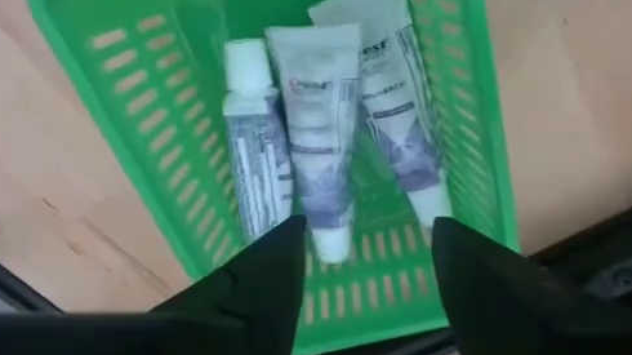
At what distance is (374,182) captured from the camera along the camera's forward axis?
0.192m

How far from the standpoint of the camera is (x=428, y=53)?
0.495 ft

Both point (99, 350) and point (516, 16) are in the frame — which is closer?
point (99, 350)

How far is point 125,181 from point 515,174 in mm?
183

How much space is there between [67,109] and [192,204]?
8.3 centimetres

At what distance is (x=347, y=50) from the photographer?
143 mm

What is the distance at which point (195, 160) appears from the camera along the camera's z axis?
0.518ft

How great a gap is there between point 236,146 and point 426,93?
76 millimetres

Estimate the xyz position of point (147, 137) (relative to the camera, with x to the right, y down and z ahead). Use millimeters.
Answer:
(-54, -13, 137)

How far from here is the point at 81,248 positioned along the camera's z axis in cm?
22.5

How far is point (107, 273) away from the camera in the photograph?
232mm

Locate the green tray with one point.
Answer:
(471, 119)

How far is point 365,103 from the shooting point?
159mm

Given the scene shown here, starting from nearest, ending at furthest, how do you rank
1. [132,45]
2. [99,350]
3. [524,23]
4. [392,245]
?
[99,350] < [132,45] < [524,23] < [392,245]

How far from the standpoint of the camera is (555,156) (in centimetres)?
18.2

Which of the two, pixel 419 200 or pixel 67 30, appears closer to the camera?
pixel 67 30

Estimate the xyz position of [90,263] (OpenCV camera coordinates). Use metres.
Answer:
(-0.119, 0.046, 0.229)

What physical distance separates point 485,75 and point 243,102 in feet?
0.279
